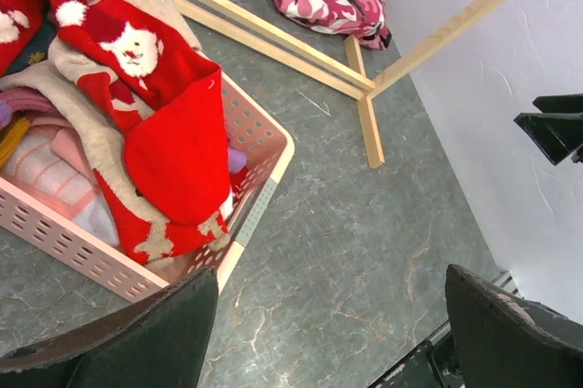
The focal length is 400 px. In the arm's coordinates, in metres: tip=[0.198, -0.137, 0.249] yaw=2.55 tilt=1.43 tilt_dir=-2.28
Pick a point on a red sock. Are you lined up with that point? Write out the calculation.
Red sock: at (177, 155)
Spot straight below the gripper: (129, 360)
Gap right in the picture ≈ -0.029 m, after correcting for the viewing angle (in raw pixels, the point is right of the landing spot)
Gap up in the picture ≈ 0.117 m
Picture right, in the arm's axes = (cos(yaw), sin(yaw)) = (cos(2.55), sin(2.55)) = (-0.830, 0.558)
Picture up, in the arm's axes = (-sin(yaw), cos(yaw)) = (-0.558, -0.830)
Move = gap right × picture right + gap up × picture up = -0.029 × (-0.830, 0.558) + 0.117 × (-0.558, -0.830) = (-0.041, -0.113) m
New position = tip + move = (0.198, -0.137) + (-0.041, -0.113) = (0.157, -0.250) m
Distance to move = √((-0.041)² + (-0.113)²) = 0.120 m
Lined up (within 0.02 m)? 0.120 ≥ 0.02, so no
